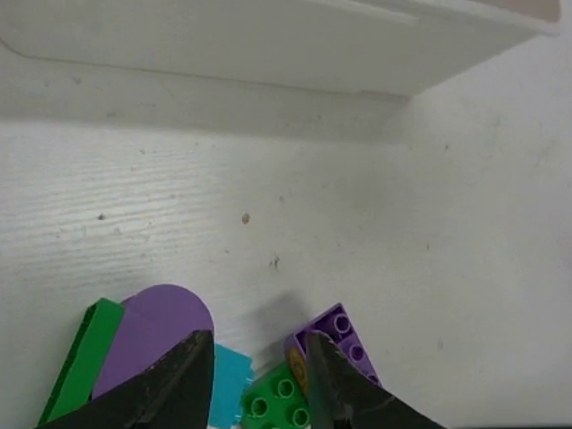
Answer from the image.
If the gripper swept sideways toward the green slab @ (77, 375), which of its sides, right or left, would the gripper reach last, as seen from the camera? left
If the picture were rotated 90 degrees to the left, would the loose teal brick @ (230, 385) sit below or above the green slab @ (77, 375)? above
